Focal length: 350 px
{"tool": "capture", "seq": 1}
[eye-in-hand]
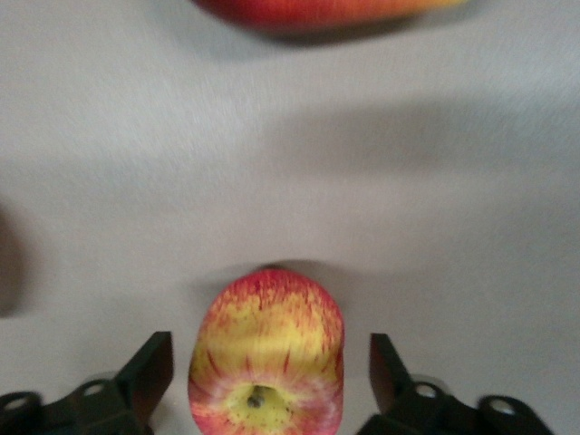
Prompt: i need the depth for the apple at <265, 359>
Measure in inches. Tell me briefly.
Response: Roughly 4.9 in from the viewpoint.

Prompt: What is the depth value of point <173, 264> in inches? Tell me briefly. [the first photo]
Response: Estimated at 7.5 in.

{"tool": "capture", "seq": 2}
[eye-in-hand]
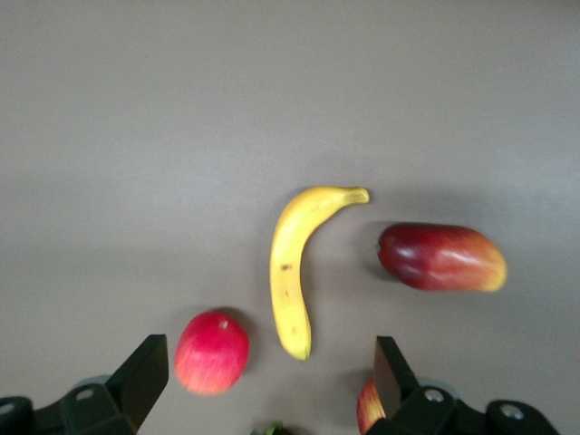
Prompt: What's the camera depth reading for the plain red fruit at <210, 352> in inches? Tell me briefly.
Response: I'd estimate 13.3 in.

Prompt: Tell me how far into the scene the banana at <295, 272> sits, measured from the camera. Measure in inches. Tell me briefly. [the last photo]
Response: Somewhere near 13.9 in.

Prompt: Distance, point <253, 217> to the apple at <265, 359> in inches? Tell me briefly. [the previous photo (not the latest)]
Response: 3.0 in or so.

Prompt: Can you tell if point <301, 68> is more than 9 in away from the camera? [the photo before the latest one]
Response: no

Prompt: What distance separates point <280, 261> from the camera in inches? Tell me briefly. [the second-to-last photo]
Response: Close to 7.2 in.

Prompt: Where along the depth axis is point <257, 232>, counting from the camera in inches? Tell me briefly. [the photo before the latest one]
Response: It's about 7.1 in away.

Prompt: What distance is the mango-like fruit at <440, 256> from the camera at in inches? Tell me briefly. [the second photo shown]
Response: It's 12.4 in away.

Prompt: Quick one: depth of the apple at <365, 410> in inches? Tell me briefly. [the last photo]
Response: Around 13.7 in.

